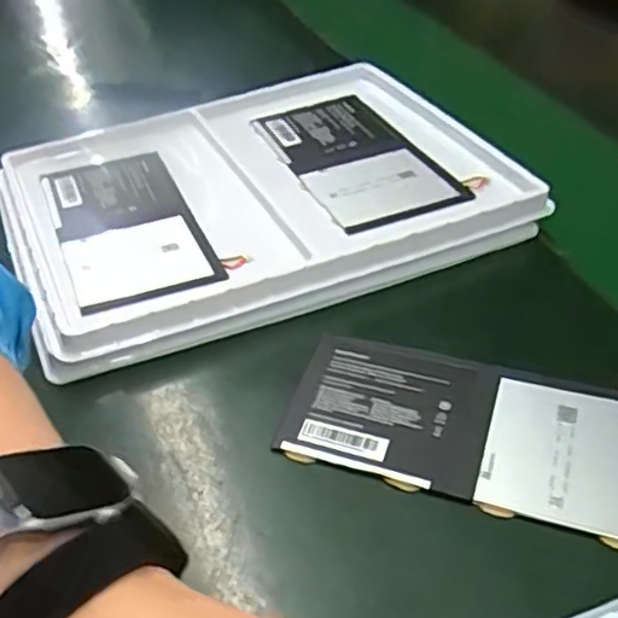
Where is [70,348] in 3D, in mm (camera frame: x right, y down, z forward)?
(-136, 22, 387)

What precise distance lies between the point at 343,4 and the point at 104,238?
826 mm

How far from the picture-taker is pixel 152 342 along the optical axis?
1.311ft

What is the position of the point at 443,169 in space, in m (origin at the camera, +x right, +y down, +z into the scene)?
(0.089, -0.094, 0.520)

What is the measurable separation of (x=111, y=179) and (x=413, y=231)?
0.728 ft

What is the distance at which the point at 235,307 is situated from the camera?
1.362 feet

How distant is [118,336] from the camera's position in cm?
38.9

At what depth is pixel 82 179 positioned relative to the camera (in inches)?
20.17

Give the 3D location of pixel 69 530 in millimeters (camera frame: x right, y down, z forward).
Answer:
(-73, 68, 204)

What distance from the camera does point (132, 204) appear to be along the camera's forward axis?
49.3 cm

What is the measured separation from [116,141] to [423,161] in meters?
0.236

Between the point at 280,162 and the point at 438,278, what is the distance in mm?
147

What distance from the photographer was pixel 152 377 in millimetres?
392

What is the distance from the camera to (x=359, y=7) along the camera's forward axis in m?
1.118

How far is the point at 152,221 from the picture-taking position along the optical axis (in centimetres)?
47.7

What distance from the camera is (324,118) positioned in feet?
1.943

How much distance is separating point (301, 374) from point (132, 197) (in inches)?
7.84

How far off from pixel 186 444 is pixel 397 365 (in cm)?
12.4
